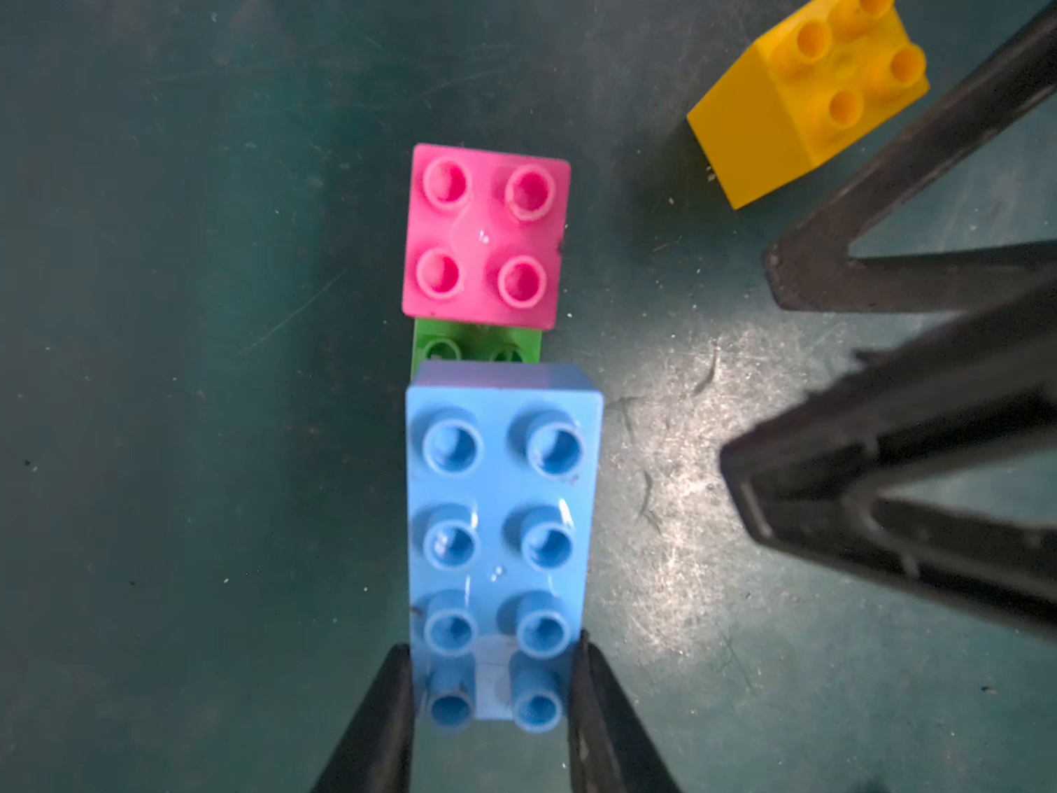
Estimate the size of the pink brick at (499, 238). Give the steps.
True span ≈ 3.0 cm
Edge pixels: (408, 229), (561, 245)
Span in pixels = sqrt((561 - 408)^2 + (245 - 229)^2) = 154 px
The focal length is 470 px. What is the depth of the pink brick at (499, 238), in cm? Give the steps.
Depth = focal length * true span / span in pixels = 470 * 3.0 / 154 = 9.2 cm
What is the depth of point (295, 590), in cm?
15.8
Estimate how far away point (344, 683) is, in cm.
16.2
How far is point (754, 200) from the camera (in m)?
0.139
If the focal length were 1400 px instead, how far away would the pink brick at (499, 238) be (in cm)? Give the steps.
Depth = focal length * true span / span in pixels = 1400 * 3.0 / 154 = 27.3 cm
